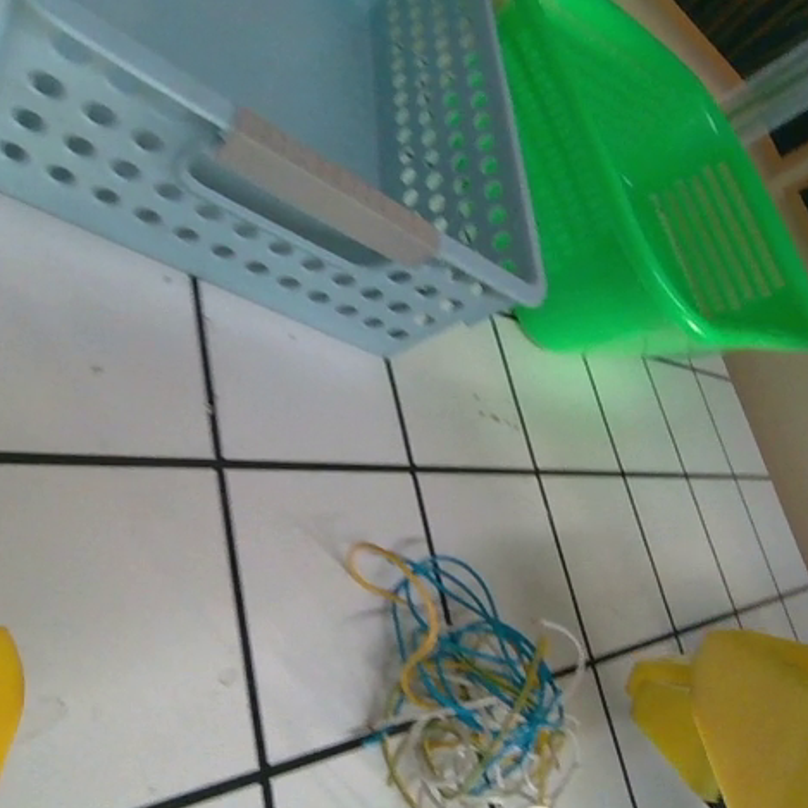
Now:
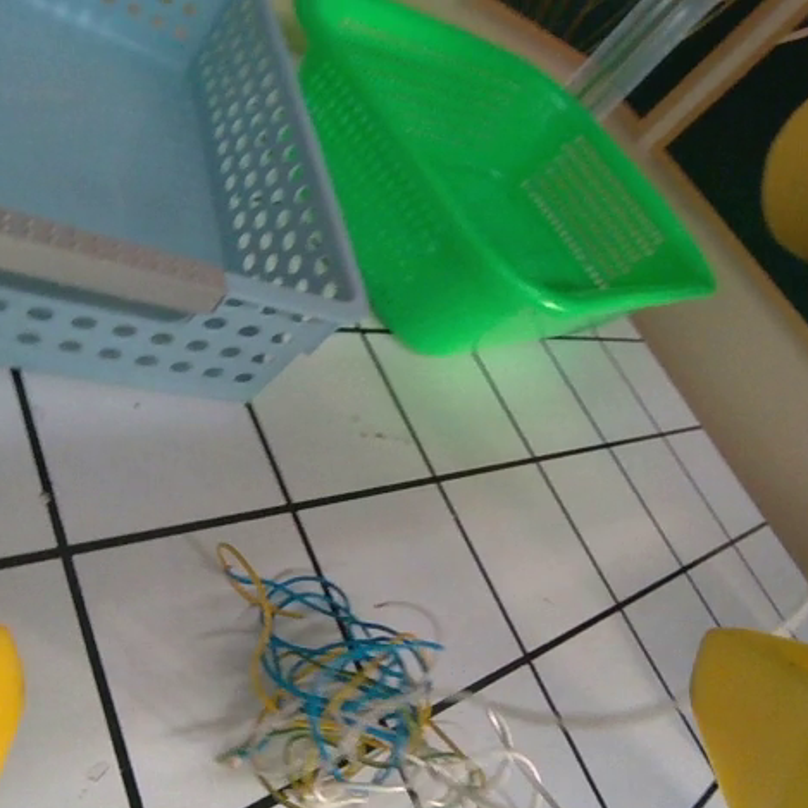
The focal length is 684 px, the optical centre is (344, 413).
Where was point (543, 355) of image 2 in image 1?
[642, 373]
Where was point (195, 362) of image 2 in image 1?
[362, 309]
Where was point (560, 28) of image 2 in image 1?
[726, 46]
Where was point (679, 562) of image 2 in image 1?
[732, 604]
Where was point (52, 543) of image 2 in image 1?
[209, 454]
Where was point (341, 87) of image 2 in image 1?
[533, 63]
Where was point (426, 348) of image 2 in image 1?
[545, 342]
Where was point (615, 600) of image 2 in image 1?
[673, 626]
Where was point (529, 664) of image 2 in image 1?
[593, 670]
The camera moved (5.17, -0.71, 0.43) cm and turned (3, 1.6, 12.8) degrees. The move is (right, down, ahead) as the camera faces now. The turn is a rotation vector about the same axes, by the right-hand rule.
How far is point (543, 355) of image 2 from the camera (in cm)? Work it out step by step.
In image 1: (642, 373)
Lens distortion: small
With the camera's turn undone = (642, 373) rotated by (-3, -1.6, -12.8) degrees = (607, 347)
Shift in x = 607 − 543 = 64 px
Pixels from centre = 607 − 344 = 263 px
Depth = (focal length × move right − pixels from centre × move ahead) / shift = (684 × 5.17 − 263 × 0.43) / 64 = (3536.28 − 113.09) / 64 = 3423.19 / 64 = 53.5 cm
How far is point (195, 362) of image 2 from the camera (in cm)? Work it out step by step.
In image 1: (362, 309)
Lens distortion: small
With the camera's turn undone = (362, 309) rotated by (-3, -1.6, -12.8) degrees = (324, 346)
Shift in x = 324 − 195 = 129 px
Pixels from centre = 324 − 344 = -20 px
Depth = (focal length × move right − pixels from centre × move ahead) / shift = (684 × 5.17 − (-20) × 0.43) / 129 = (3536.28 − (-8.6)) / 129 = 3544.88 / 129 = 27.5 cm
